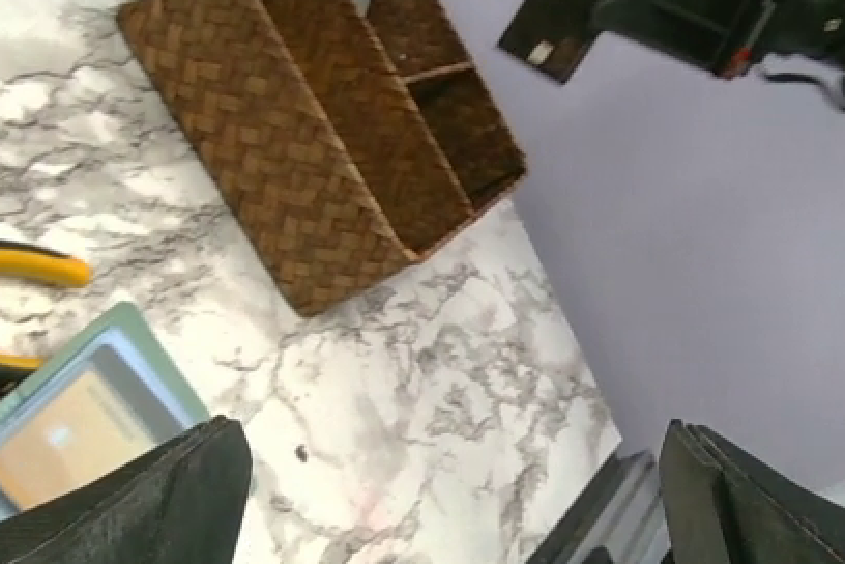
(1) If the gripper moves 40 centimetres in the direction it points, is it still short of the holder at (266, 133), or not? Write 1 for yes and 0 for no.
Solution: 0
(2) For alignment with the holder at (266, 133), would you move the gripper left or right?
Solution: Left.
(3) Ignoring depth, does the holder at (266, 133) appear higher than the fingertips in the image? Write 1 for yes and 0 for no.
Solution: 1.
